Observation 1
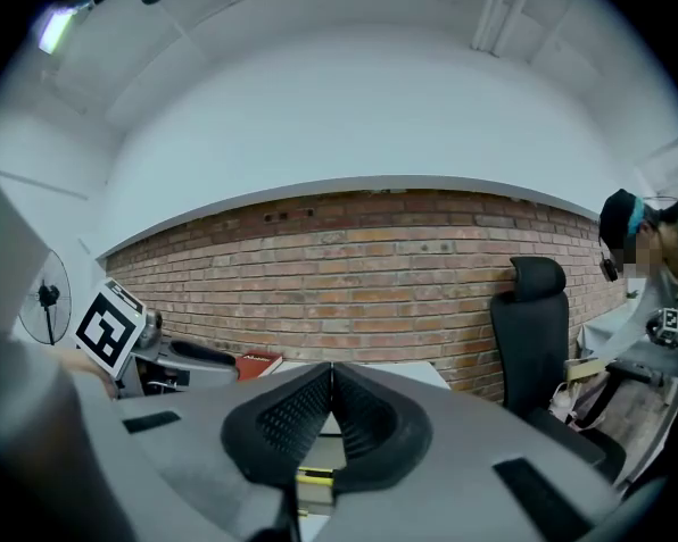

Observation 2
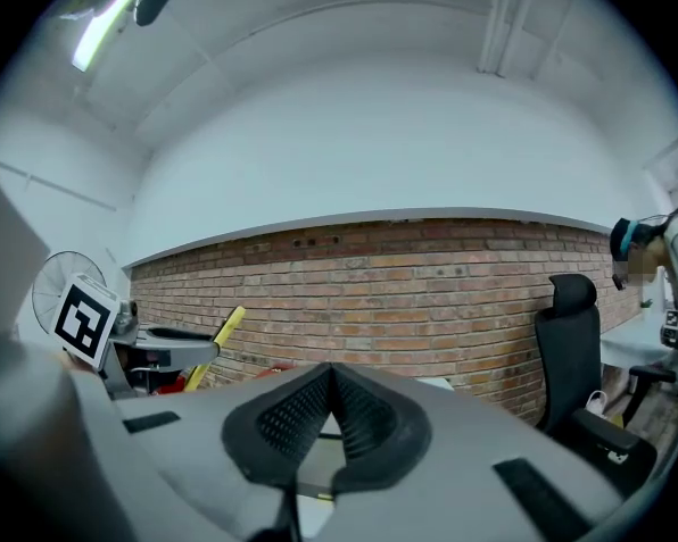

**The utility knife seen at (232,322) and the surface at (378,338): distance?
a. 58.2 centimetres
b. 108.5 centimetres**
a. 58.2 centimetres

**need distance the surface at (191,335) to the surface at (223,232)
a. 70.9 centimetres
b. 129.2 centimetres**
a. 70.9 centimetres

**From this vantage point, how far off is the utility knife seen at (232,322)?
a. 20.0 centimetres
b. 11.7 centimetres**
a. 20.0 centimetres

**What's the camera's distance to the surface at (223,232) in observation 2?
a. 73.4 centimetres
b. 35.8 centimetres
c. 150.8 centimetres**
a. 73.4 centimetres

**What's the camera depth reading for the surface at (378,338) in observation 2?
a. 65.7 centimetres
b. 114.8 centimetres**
a. 65.7 centimetres

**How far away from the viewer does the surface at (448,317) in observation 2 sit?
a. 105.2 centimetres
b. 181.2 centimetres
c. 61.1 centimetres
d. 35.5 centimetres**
c. 61.1 centimetres

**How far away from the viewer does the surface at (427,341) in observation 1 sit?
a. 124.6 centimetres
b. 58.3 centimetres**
b. 58.3 centimetres

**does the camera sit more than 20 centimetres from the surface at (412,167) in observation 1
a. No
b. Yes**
b. Yes

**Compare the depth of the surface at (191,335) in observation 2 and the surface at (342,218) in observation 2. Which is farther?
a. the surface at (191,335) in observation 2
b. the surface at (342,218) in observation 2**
b. the surface at (342,218) in observation 2

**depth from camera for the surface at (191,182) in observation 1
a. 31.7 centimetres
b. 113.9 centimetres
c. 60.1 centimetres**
c. 60.1 centimetres

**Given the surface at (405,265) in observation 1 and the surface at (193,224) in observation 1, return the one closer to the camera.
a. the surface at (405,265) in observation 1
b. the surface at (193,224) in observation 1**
a. the surface at (405,265) in observation 1

